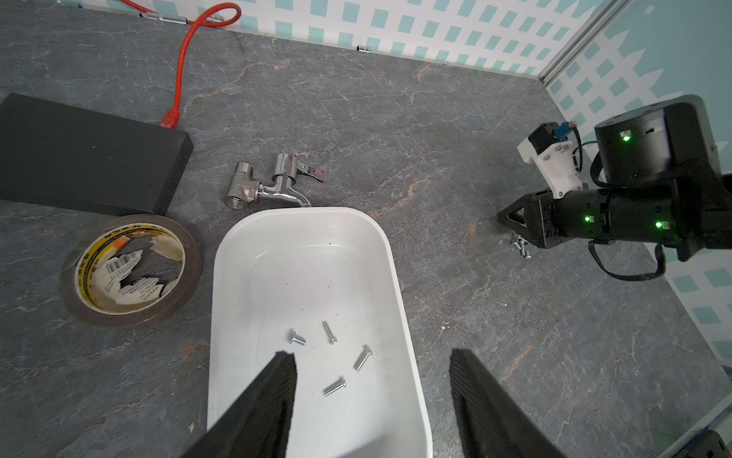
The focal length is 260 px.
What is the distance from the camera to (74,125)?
0.262 meters

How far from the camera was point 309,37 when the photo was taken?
0.499 metres

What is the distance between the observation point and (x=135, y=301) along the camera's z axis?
23.2 centimetres

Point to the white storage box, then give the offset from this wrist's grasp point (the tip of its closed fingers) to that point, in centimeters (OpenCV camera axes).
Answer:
(300, 258), offset (-8.0, -1.1, 20.4)

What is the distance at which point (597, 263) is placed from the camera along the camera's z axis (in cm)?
45.8

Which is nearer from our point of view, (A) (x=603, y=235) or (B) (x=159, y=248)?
(B) (x=159, y=248)

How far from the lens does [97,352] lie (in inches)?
8.58

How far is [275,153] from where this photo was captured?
351mm

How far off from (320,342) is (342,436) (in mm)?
81

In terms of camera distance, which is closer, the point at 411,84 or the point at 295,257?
the point at 295,257

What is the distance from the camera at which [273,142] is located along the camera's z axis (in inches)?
14.05

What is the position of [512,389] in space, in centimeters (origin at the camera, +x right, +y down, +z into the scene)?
(17.5, 19.2, 31.3)

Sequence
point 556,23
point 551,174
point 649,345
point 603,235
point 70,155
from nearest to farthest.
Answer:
1. point 70,155
2. point 603,235
3. point 551,174
4. point 649,345
5. point 556,23

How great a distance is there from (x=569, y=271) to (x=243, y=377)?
495 millimetres

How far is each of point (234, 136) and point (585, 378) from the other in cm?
56.9

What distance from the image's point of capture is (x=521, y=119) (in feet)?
1.921

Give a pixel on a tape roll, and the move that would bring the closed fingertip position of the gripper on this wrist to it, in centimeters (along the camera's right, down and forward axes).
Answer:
[130,270], offset (-22.3, -0.9, 14.3)

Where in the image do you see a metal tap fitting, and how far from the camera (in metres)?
(278, 186), 0.310 metres

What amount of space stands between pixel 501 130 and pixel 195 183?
55.8cm

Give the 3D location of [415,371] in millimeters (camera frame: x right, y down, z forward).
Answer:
(41, 123, 225)

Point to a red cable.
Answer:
(183, 60)
